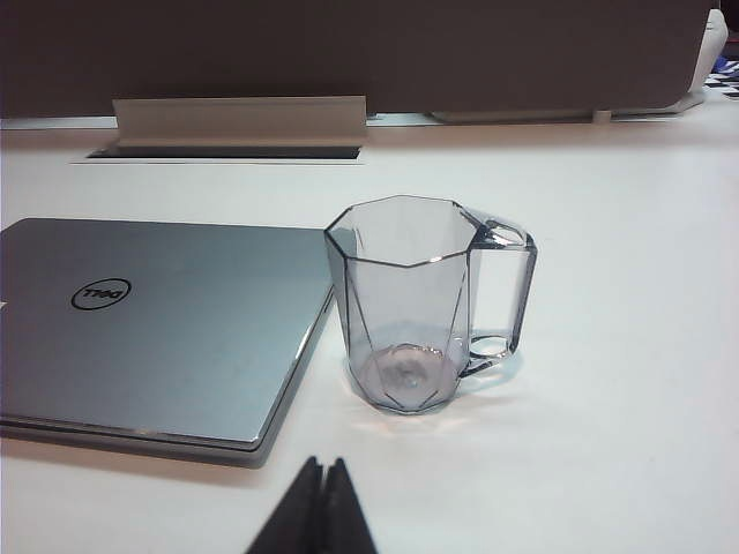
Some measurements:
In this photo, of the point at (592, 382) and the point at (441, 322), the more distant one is the point at (592, 382).
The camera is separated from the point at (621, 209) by 50.0 cm.
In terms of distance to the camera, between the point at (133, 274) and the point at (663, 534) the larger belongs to the point at (133, 274).
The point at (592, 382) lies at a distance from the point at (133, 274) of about 33.2 cm.
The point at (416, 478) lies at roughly 26.0 cm from the camera.
